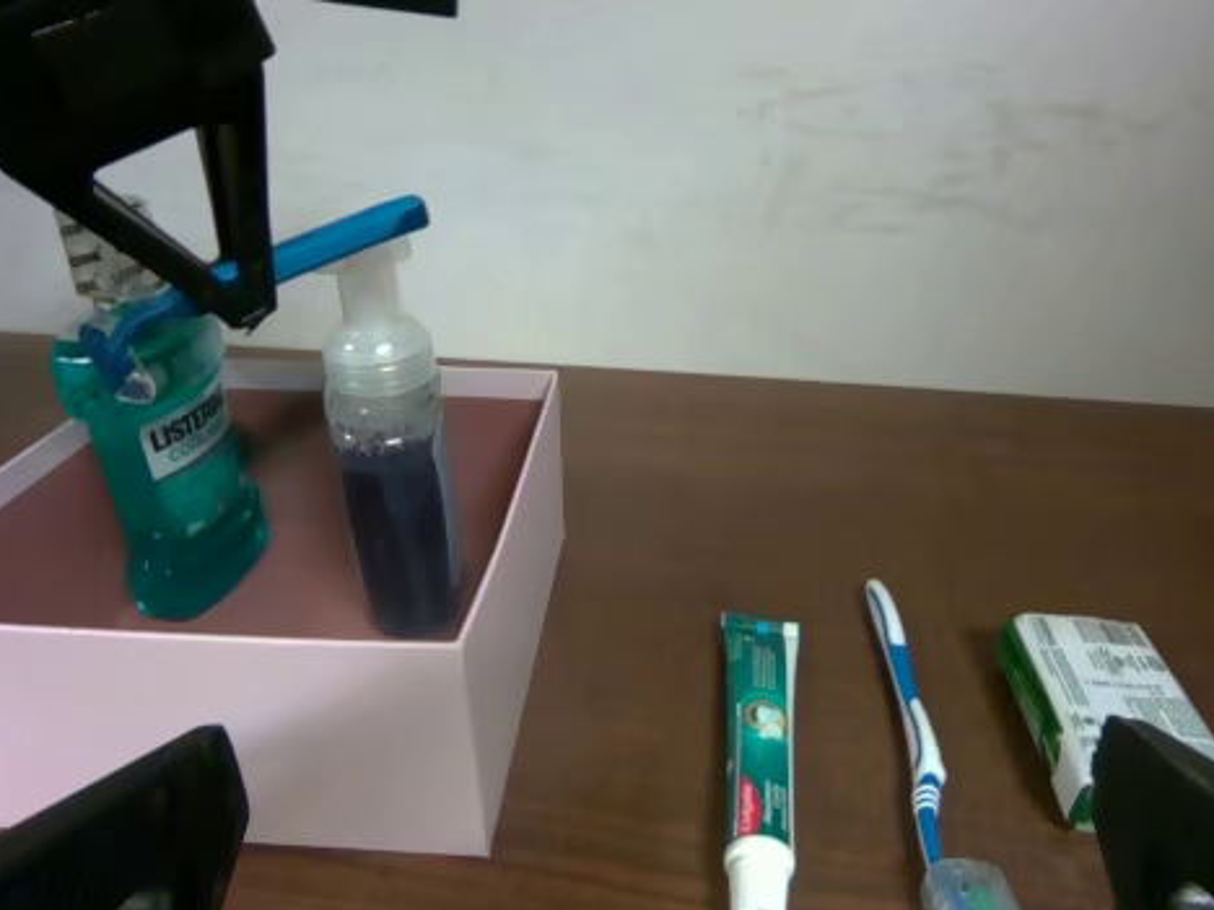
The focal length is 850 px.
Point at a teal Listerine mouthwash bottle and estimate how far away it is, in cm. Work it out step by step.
Pixel: (154, 413)
Opposite edges: (90, 427), (223, 395)
Size in the image = √((223 - 90)² + (427 - 395)²) = 137 px
Real size ≈ 5.4 cm
Distance = focal length · real size / size in the image = 850 · 5.4 / 137 = 33.5 cm
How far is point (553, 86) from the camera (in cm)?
54.7
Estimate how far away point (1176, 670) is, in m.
0.360
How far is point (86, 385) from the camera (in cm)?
31.2
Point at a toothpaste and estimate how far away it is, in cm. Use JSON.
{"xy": [761, 644], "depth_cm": 35.1}
